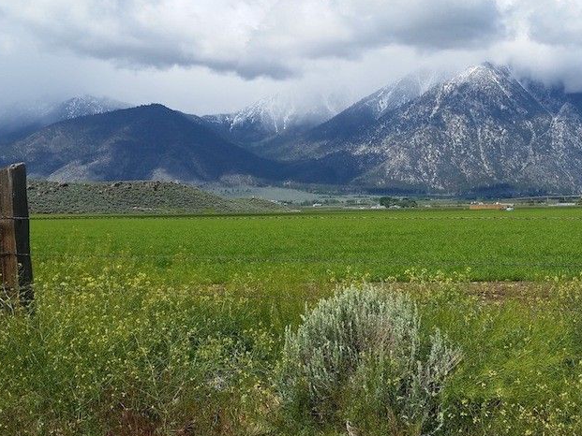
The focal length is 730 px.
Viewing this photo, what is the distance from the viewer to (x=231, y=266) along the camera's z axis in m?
24.2

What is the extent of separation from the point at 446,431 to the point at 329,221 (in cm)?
6370

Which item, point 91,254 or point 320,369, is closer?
point 320,369

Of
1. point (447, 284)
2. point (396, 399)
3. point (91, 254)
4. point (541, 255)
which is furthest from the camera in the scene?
point (541, 255)

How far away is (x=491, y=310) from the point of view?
22.3ft

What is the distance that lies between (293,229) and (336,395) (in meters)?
47.4

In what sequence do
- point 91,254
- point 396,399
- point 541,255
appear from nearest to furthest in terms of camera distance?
point 396,399 < point 91,254 < point 541,255

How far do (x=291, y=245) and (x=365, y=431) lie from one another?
30235mm

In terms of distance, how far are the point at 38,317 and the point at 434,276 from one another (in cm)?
416

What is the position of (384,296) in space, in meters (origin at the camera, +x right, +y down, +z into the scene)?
(0.83, 0.69, 6.42)

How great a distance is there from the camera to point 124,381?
6.32 m

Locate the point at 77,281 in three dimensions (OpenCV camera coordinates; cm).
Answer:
(-259, 77, 931)

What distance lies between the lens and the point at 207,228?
58865mm

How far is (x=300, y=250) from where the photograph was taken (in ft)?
106

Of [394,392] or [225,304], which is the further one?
[225,304]

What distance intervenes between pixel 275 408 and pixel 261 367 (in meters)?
0.78

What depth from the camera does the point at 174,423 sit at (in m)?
6.00

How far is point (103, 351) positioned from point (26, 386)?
0.65 m

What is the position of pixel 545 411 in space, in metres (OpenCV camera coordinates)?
(1.79, 1.36, 5.07)

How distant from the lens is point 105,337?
6.53 meters

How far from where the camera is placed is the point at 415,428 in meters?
5.07

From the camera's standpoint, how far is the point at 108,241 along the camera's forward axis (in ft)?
35.8
